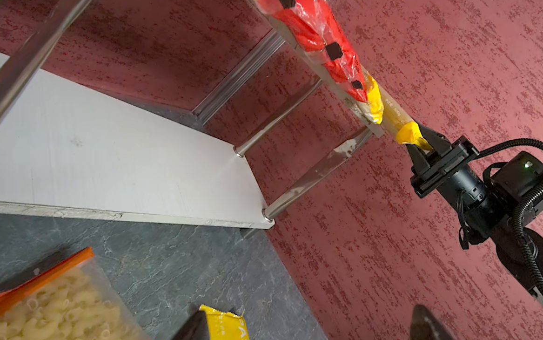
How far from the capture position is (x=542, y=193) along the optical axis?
0.389m

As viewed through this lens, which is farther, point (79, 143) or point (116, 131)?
point (116, 131)

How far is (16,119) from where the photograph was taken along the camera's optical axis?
369 mm

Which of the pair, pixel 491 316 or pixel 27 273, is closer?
pixel 27 273

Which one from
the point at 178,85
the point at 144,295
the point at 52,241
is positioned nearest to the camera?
the point at 52,241

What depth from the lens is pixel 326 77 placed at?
33.7 centimetres

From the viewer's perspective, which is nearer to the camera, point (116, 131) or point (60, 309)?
point (60, 309)

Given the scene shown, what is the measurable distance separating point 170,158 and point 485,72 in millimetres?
635

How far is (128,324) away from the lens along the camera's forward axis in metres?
0.351

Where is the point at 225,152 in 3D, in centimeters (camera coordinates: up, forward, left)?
(3.7, 68.6, 9.3)

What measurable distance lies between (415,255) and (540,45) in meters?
0.477

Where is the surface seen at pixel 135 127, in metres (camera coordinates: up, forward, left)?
(0.063, 0.509, 0.204)

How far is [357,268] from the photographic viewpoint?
2.372 ft

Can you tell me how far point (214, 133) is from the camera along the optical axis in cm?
89.6

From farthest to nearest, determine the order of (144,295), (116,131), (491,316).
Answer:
(491,316)
(116,131)
(144,295)

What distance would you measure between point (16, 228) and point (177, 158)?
0.218 m

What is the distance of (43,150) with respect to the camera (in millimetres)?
371

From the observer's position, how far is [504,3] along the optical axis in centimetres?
57.6

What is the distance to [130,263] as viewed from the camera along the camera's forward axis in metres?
0.450

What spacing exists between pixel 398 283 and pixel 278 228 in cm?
30.6

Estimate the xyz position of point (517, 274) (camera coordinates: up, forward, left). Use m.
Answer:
(-0.126, 0.380, -0.319)

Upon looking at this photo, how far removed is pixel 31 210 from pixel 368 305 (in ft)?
2.098

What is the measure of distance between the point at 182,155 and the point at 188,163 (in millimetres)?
17
